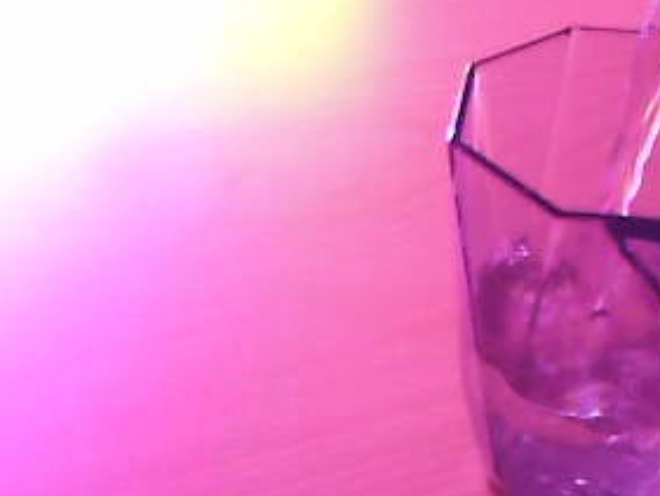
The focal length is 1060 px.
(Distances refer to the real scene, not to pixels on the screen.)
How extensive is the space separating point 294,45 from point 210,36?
3.8 centimetres

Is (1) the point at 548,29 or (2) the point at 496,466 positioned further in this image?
(1) the point at 548,29

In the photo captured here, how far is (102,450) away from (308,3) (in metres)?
0.260

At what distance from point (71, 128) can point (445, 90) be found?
0.464 ft

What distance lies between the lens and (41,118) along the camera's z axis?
0.424 meters

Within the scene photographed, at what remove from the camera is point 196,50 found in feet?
1.513

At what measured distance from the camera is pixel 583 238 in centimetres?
19.0

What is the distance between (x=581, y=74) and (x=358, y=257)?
0.121 metres

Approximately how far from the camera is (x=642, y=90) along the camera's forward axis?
245 mm

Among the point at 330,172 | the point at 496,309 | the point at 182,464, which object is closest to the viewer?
the point at 496,309

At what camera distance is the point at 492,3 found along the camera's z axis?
484 millimetres

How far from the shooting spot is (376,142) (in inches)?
15.60

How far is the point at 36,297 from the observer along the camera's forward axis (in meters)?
0.343

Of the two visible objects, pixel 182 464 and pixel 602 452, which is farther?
pixel 182 464

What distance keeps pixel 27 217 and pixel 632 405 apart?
0.231 metres

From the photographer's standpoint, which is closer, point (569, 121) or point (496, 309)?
point (496, 309)

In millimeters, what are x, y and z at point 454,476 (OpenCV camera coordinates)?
(32, 58, 275)

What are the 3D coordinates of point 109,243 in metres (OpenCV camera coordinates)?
(-0.070, -0.002, 0.362)

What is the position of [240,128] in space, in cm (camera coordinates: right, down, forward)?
(-3.3, -4.5, 41.1)

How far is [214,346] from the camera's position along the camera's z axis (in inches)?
12.60

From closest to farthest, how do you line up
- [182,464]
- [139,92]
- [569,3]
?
[182,464], [139,92], [569,3]

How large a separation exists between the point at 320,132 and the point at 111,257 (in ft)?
0.303

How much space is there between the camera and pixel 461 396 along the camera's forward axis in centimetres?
29.8
